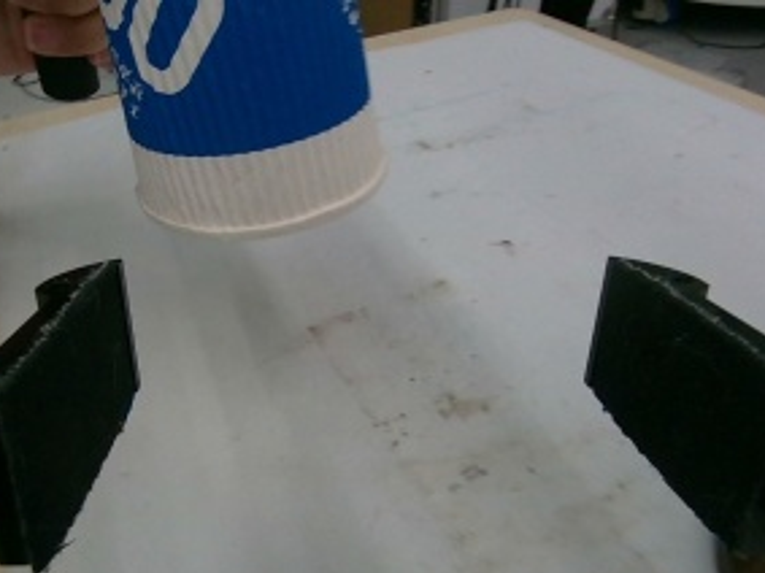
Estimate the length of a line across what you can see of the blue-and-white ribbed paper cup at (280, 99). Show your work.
Real size ~ 6.4 cm
Edge pixels: (127, 128), (367, 84)
Apparent size = sqrt((367 - 127)**2 + (128 - 84)**2) = 244 px
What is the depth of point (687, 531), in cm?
19.3
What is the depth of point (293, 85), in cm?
13.9
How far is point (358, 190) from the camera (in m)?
0.16
